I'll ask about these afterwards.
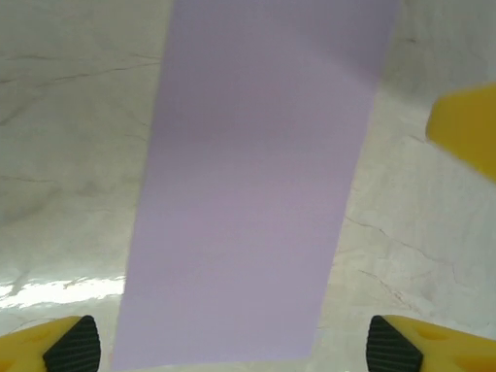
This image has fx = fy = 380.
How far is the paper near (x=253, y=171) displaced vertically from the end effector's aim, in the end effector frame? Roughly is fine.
0.01 m up
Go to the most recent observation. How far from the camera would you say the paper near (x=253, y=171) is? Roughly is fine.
0.16 m
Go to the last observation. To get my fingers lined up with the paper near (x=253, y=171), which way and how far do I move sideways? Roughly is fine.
0.01 m right
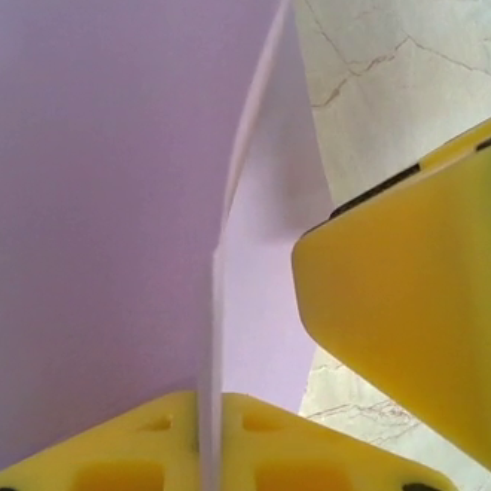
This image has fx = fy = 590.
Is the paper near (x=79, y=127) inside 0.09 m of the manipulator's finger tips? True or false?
true
